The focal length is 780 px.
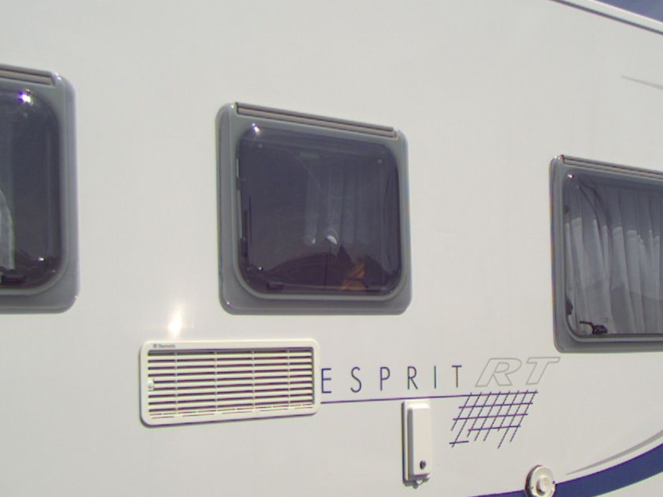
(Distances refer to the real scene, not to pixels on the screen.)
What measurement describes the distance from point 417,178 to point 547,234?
541 millimetres

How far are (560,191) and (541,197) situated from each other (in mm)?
197

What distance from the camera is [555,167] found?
8.45ft

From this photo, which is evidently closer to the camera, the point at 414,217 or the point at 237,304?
the point at 237,304

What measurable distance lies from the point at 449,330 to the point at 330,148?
61 centimetres

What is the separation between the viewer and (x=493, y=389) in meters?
2.34

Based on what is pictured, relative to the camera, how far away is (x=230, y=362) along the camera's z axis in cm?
193

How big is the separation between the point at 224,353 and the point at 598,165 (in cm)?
149

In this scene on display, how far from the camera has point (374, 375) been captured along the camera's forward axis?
2105mm

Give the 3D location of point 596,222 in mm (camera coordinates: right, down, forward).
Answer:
(959, -86, 2862)

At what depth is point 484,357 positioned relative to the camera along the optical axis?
91.5 inches

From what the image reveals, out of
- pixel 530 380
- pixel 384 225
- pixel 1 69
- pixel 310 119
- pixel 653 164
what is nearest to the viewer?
pixel 1 69

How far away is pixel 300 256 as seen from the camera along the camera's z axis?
394 cm

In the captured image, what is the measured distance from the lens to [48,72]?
1716mm

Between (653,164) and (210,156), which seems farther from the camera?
(653,164)

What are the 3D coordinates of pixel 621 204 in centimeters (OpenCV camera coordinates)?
(108, -15, 294)

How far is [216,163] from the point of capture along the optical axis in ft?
6.33

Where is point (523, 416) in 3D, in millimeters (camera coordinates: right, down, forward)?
(596, 500, 2390)

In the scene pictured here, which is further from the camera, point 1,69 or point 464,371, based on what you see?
point 464,371

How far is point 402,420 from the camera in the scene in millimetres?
2130

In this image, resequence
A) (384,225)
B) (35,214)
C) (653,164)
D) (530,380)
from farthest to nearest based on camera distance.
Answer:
(653,164) → (530,380) → (384,225) → (35,214)

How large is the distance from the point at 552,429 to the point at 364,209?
0.91 metres

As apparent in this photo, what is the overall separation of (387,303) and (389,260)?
0.39 ft
